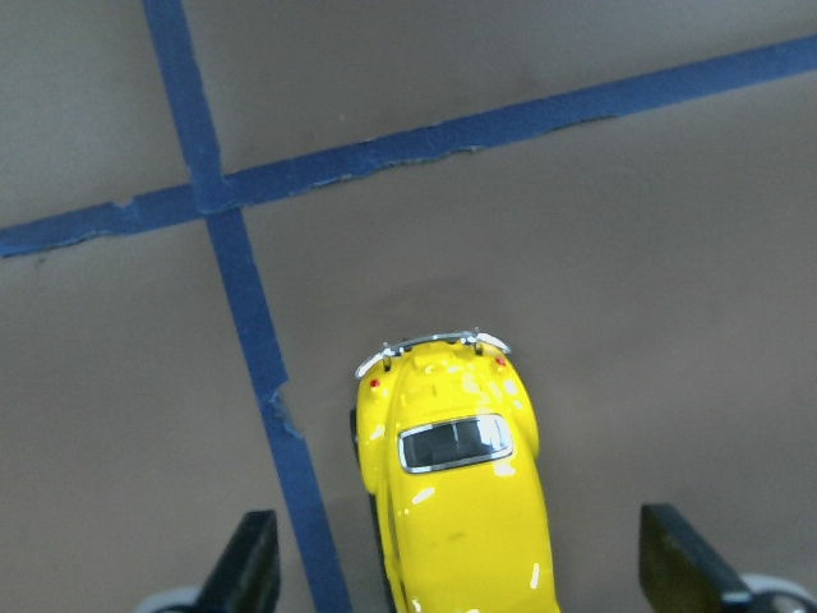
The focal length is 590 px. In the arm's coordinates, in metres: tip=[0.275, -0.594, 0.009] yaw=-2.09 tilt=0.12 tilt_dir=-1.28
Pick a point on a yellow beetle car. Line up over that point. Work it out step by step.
Yellow beetle car: pixel (443, 420)
Spot straight below the gripper: (456, 524)
Offset right in the image ≈ -0.004 m
Offset up in the image ≈ 0.032 m
Image right, in the arm's axes = (cos(yaw), sin(yaw)) = (cos(-2.09), sin(-2.09)) = (-0.496, -0.868)
Image up, in the arm's axes = (-sin(yaw), cos(yaw)) = (0.868, -0.496)
Move = offset right · image right + offset up · image up = -0.004 · (-0.496, -0.868) + 0.032 · (0.868, -0.496) = (0.030, -0.012) m
Target = tip + move = (0.275, -0.594) + (0.030, -0.012) = (0.305, -0.606) m
Length of the move = √(0.030² + (-0.012)²) = 0.032 m
Lined up to begin with (within 0.02 m)? 0.032 ≥ 0.02, so no
